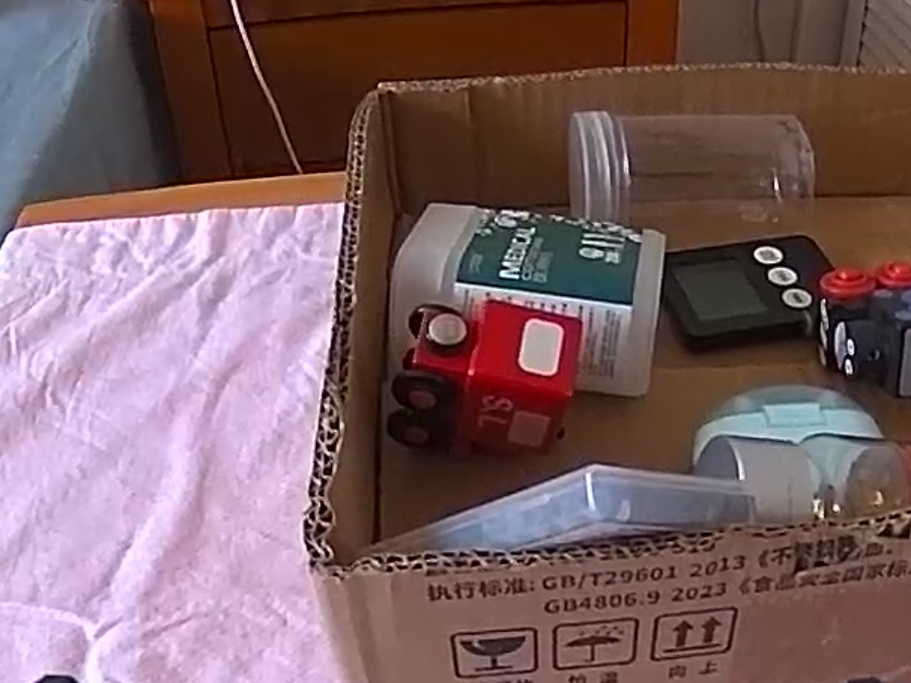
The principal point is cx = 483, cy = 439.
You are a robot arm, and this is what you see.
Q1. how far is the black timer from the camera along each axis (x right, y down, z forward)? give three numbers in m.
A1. (0.101, -0.048, 0.395)

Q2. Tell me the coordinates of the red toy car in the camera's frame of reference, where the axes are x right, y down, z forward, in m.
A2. (0.006, -0.012, 0.304)

